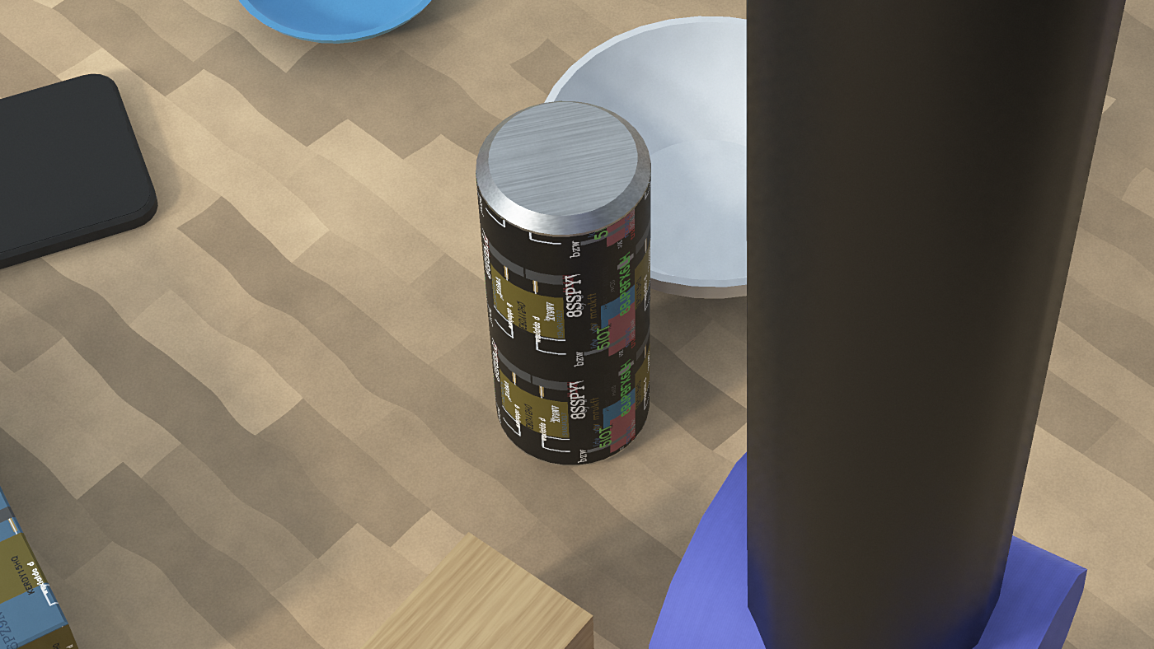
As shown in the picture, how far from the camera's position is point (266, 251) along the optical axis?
2.777ft

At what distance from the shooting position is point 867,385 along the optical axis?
0.41 meters

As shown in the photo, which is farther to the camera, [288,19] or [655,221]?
[288,19]

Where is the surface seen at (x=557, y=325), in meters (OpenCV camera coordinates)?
(-0.006, 0.000, 0.718)

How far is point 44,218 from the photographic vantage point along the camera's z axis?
847 millimetres

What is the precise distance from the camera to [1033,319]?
0.41 metres

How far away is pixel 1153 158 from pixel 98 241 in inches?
15.50

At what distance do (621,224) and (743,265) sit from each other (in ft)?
0.50

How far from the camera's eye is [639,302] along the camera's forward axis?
0.73 m

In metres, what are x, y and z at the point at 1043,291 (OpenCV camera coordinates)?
(0.081, -0.006, 0.400)

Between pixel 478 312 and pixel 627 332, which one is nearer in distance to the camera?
pixel 627 332

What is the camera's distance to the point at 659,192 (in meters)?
0.85

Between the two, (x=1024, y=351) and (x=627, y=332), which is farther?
(x=627, y=332)

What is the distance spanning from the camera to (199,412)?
805 mm

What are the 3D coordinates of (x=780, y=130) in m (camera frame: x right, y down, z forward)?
(0.032, -0.031, 0.367)

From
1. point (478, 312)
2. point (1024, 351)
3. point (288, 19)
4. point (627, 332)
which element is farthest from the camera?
point (288, 19)

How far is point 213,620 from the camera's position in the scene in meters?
0.76

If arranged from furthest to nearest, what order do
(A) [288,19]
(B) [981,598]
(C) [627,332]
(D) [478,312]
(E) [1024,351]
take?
(A) [288,19] > (D) [478,312] > (C) [627,332] > (B) [981,598] > (E) [1024,351]

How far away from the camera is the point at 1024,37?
12.99 inches

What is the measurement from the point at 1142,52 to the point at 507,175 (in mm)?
322

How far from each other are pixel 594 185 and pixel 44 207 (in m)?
0.26

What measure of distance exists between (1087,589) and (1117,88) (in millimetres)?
223

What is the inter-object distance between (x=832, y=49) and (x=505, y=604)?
38.6 centimetres
